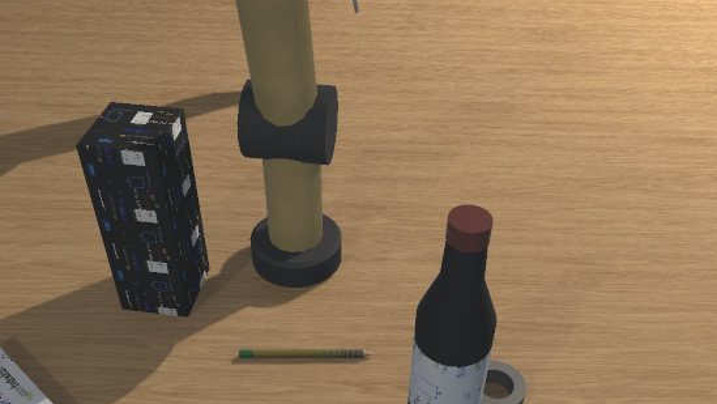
If I drew a straight line from the pen @ (306, 353) to the bottle @ (453, 339), how long would it be?
around 20.5 cm
What is the distance between the camera and the box @ (146, 205)?
around 63.8 cm
From where this photo was taken, how far away is the surface at (65, 237)?
around 81.4 cm
Next, the distance between the surface at (65, 237) and the box @ (146, 205).
around 22.7 cm
Could you estimate how far the bottle @ (453, 339) is from the camera?
around 51.5 cm
What distance is the pen @ (306, 353) from the camera at?
around 67.7 cm
Along the viewing direction, how far away is the surface at (639, 396)?
around 65.0 cm
Is the surface at (203, 256) farther from the camera than the surface at (157, 98)?
no
